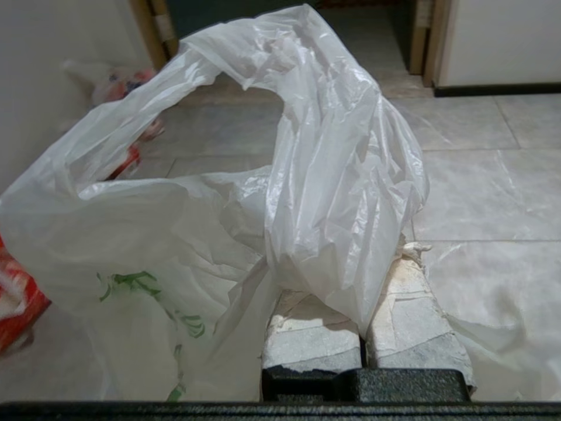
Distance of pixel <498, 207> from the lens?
1.06 metres.

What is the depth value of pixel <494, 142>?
1.27 metres.

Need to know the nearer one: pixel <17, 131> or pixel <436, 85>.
Pixel <17, 131>.

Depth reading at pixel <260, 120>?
1.56 metres.

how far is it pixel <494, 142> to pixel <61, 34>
1.57 metres.

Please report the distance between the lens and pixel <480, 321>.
0.83 metres.

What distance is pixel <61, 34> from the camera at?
1.40 metres.

